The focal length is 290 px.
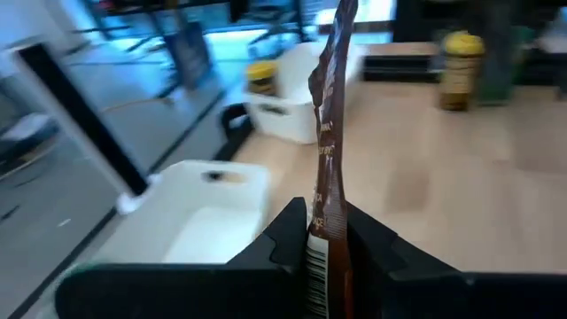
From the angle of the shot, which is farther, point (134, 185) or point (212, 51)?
point (212, 51)

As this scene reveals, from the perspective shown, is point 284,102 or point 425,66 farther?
point 425,66

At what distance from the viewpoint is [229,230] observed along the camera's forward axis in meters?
0.36

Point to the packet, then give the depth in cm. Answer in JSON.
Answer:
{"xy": [330, 133], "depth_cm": 8.4}

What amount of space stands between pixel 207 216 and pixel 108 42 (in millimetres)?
4370

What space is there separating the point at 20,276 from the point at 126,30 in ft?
10.24

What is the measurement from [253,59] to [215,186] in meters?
2.75

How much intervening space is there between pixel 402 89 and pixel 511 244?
314mm

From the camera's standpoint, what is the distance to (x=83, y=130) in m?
1.31

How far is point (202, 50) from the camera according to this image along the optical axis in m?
2.75

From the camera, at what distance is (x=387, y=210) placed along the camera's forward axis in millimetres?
339

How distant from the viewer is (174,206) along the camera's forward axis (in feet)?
1.17

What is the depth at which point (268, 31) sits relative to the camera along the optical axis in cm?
289.7

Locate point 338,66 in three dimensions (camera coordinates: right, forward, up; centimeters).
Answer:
(1.6, 8.7, 2.9)

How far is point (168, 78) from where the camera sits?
295.3cm

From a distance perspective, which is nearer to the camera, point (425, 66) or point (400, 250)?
point (400, 250)

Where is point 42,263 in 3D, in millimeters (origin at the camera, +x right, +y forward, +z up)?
(-1259, 1465, -521)

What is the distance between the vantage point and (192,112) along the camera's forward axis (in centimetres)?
237.3
